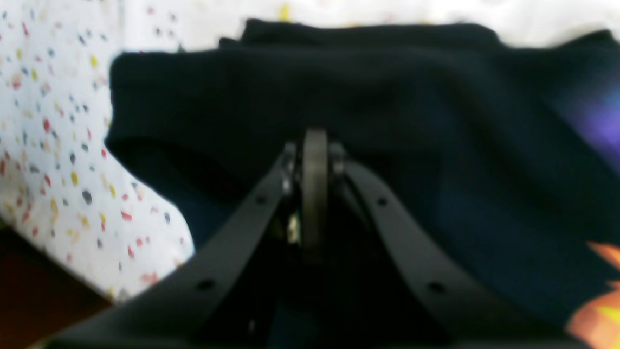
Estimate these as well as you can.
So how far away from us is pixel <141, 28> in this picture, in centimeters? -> Its depth is about 23.0cm.
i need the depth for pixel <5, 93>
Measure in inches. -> The camera is 12.8in from pixel <5, 93>.
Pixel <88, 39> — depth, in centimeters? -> That's 25.8cm.
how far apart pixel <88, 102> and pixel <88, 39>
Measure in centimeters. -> I get 5.3cm.
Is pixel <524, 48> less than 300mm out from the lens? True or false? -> True
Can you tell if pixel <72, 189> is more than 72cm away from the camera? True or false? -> False
